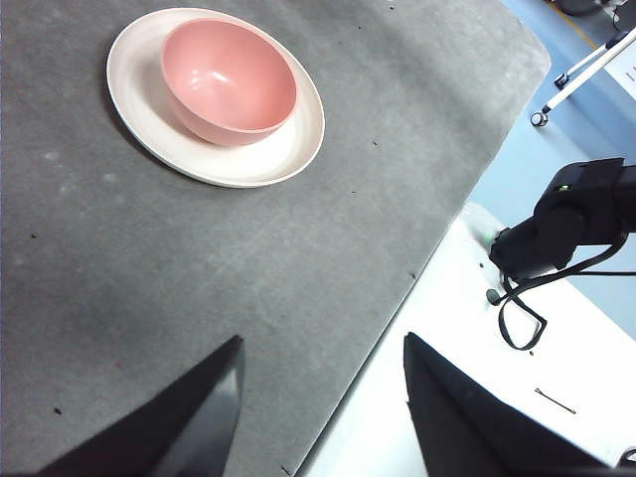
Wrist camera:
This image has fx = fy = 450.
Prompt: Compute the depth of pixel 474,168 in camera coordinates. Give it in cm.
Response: roughly 58.9 cm

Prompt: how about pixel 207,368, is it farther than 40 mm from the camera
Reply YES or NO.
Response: YES

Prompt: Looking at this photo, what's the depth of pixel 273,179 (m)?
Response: roughly 0.423 m

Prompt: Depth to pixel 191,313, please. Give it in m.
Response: roughly 0.350 m

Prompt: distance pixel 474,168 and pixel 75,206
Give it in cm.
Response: roughly 46.1 cm

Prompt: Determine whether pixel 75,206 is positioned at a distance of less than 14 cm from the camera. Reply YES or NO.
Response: NO

